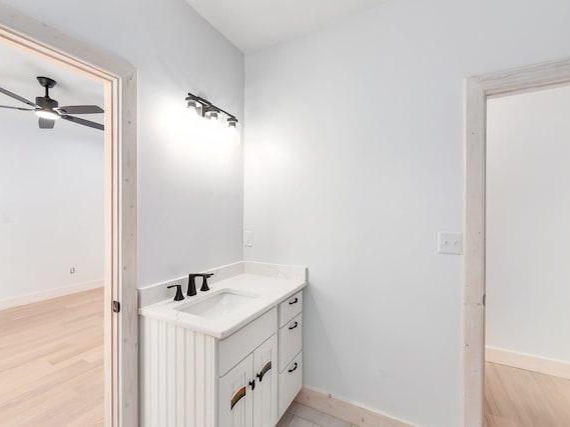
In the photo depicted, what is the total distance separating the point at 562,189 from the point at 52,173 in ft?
20.7

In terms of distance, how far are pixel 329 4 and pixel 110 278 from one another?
82.0 inches

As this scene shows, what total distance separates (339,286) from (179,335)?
1055mm

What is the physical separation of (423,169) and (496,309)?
1.81 meters

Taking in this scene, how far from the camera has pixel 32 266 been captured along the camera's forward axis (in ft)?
12.9

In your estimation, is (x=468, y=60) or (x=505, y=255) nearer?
(x=468, y=60)

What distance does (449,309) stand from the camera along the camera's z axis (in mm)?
1548

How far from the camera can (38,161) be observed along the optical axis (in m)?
3.97

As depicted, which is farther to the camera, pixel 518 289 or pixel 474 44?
pixel 518 289

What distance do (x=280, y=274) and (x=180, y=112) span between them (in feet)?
4.33

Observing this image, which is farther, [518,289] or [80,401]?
[518,289]

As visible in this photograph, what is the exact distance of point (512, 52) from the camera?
1.42m

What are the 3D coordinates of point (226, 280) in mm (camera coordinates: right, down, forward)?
(-436, 500, 1970)

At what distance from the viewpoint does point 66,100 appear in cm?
306

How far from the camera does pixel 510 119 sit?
8.03ft

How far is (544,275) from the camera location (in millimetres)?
2316

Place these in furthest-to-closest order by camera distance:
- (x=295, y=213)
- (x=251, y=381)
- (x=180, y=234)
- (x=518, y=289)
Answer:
(x=518, y=289) → (x=295, y=213) → (x=180, y=234) → (x=251, y=381)

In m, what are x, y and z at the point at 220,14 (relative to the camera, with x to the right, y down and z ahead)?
(-0.43, -1.34, 1.78)

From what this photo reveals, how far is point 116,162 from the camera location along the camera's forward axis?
1330 mm

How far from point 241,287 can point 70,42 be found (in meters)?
1.55

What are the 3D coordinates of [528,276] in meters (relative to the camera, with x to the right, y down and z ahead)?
(2.11, 0.55, 2.36)

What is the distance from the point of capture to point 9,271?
368 cm

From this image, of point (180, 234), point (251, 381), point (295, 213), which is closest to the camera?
point (251, 381)
